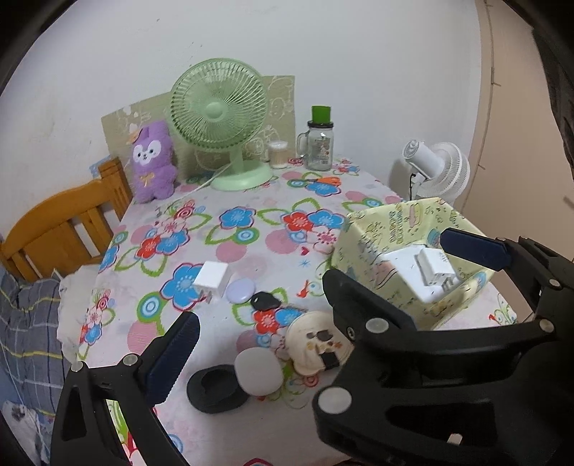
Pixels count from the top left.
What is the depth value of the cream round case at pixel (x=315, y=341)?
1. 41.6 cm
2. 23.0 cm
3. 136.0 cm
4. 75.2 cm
2. 23.0 cm
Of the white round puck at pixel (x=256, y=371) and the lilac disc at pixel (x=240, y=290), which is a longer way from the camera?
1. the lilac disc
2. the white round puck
1. the lilac disc
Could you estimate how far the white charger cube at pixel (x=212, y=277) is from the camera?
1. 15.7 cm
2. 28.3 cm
2. 28.3 cm
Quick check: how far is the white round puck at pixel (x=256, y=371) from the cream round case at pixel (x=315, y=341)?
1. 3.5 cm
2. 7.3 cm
2. 7.3 cm
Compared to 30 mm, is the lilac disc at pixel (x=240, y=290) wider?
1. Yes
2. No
1. Yes
